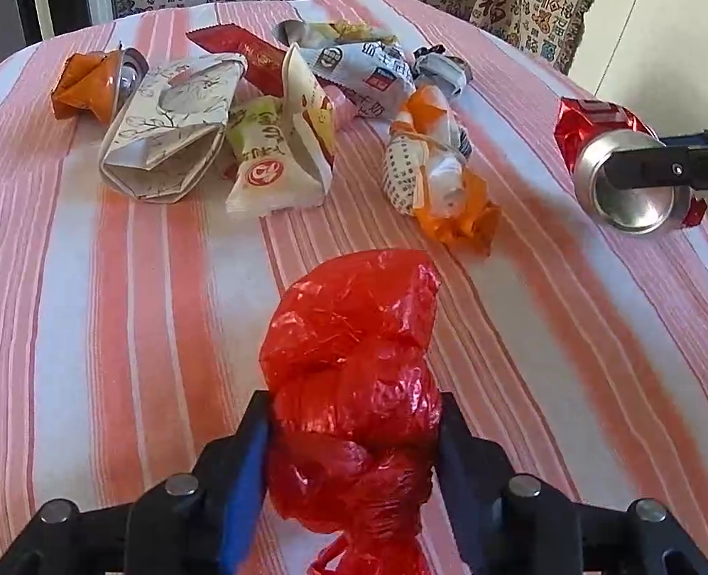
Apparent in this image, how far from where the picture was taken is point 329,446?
95 mm

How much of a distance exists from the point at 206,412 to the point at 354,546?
8.0cm

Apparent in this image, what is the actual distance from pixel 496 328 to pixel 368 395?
4.16 inches

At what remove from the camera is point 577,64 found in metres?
0.861

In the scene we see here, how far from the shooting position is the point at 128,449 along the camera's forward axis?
5.19 inches

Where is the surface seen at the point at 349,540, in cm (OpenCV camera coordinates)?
(-0.1, 5.9, 8.9)

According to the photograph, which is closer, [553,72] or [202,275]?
[202,275]

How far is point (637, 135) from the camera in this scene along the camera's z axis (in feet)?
0.577

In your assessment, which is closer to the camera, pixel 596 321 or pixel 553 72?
pixel 596 321

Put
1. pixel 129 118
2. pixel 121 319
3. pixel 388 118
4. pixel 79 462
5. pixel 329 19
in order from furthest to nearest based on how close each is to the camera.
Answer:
pixel 329 19
pixel 388 118
pixel 129 118
pixel 121 319
pixel 79 462

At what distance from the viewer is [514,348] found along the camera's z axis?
0.179 meters

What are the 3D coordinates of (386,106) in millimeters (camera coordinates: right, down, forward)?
(21, -117, 264)

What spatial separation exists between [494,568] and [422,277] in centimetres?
8.0

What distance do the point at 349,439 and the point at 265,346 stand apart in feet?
0.113

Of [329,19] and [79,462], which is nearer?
[79,462]

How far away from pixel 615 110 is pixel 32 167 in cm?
34.5

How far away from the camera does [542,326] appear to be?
0.617 feet

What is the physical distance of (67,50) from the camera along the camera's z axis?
30.3 centimetres

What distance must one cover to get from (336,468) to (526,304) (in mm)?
137

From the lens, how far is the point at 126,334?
0.158 m

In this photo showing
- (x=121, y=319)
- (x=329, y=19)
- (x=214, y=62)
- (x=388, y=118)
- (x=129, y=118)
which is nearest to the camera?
(x=121, y=319)

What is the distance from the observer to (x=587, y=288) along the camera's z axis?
0.207 m

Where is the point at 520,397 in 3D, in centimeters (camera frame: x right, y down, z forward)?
(6.8, 4.5, 16.5)
